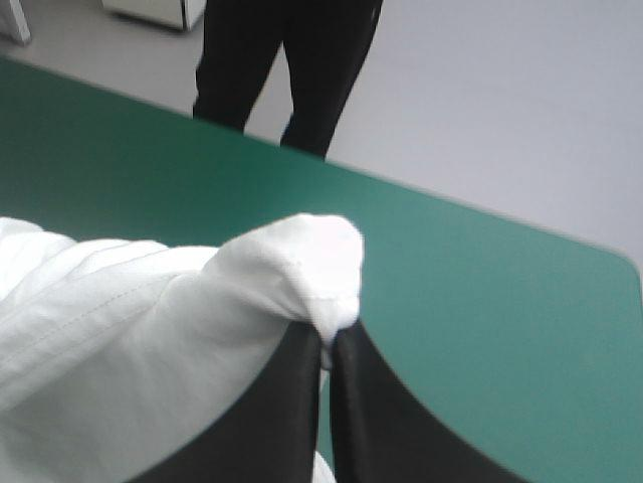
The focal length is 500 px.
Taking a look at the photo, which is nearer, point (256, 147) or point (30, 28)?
point (256, 147)

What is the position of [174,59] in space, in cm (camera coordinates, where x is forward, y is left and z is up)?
(218.4, 63.8, 69.1)

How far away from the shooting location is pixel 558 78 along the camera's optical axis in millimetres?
2413

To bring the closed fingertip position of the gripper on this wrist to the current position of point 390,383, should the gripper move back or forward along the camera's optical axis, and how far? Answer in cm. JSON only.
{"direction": "back", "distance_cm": 3.6}

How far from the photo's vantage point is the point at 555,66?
97.76 inches

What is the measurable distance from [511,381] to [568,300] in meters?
0.155

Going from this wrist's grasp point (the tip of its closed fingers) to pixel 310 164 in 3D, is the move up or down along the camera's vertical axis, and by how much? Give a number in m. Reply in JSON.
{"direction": "up", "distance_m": 0.113}

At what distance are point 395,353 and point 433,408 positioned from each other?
7.0 cm

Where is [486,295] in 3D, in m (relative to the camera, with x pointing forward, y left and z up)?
(0.643, -0.214, -0.099)

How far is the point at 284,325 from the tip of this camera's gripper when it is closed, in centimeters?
1.6

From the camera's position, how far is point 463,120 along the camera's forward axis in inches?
83.94

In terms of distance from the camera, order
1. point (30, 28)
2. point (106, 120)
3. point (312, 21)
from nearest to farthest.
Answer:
1. point (106, 120)
2. point (312, 21)
3. point (30, 28)

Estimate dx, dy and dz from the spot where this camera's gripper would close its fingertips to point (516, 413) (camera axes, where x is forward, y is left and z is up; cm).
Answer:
(43.0, -21.5, -18.2)

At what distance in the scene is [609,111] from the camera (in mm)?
2296

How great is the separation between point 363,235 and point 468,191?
129.7 cm

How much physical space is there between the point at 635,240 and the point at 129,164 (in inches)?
71.34

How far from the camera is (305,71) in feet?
3.756

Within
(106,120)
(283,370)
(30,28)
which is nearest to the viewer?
(283,370)

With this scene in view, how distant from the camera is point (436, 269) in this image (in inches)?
25.91

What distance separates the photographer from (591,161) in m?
2.063

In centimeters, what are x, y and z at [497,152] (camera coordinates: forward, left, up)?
(202.8, -72.1, 26.7)

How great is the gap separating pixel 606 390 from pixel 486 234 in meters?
0.236

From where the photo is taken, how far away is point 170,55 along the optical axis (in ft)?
7.223

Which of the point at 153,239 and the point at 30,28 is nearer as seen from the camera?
the point at 153,239

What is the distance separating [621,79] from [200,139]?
246.2 cm

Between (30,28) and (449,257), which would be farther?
(30,28)

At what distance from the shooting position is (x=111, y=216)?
0.636 m
